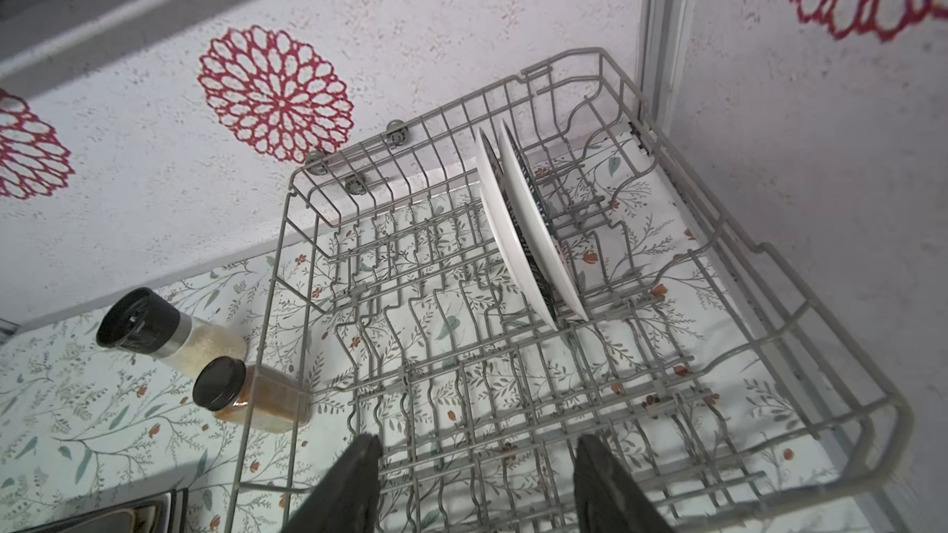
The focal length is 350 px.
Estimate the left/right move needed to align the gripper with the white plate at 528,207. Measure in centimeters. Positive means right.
3.7
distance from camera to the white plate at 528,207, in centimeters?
23.3
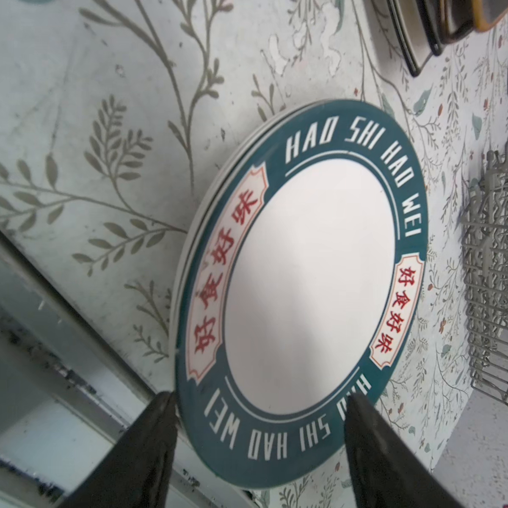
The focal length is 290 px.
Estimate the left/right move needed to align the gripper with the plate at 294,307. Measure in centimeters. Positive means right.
1.9
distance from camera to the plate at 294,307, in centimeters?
15.0
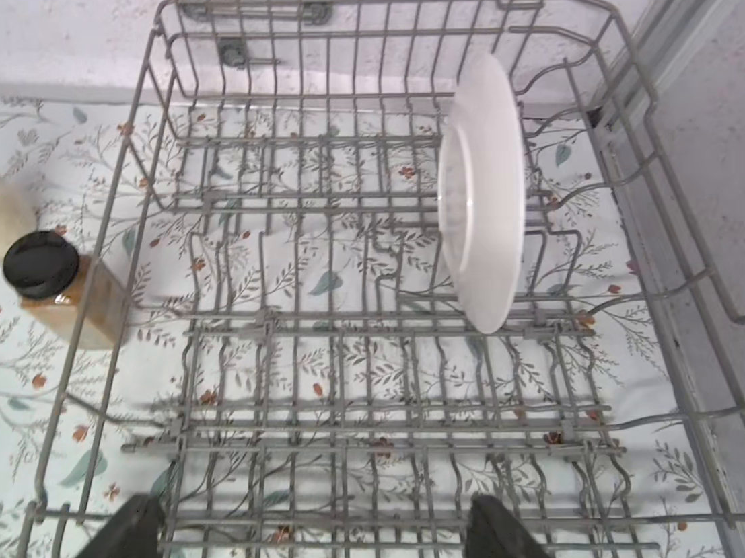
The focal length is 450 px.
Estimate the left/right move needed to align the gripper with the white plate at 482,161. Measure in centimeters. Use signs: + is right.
10.5
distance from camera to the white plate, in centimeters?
27.1
